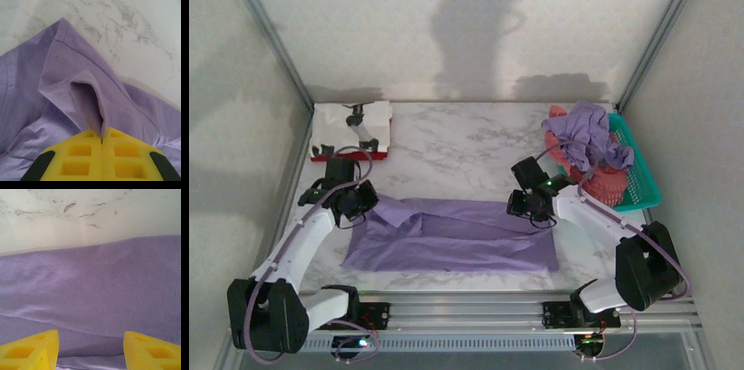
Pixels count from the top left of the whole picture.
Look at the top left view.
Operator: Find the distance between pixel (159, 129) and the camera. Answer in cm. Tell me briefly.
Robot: It's roughly 23.4 cm from the lens.
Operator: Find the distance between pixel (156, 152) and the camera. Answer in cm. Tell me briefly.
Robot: It's roughly 6.2 cm from the lens.
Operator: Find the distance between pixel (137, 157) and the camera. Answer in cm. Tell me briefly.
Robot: It's roughly 5.9 cm from the lens.
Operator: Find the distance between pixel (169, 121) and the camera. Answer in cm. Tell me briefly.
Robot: It's roughly 24.5 cm from the lens.
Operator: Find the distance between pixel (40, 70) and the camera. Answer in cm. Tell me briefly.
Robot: It's roughly 17.8 cm from the lens.
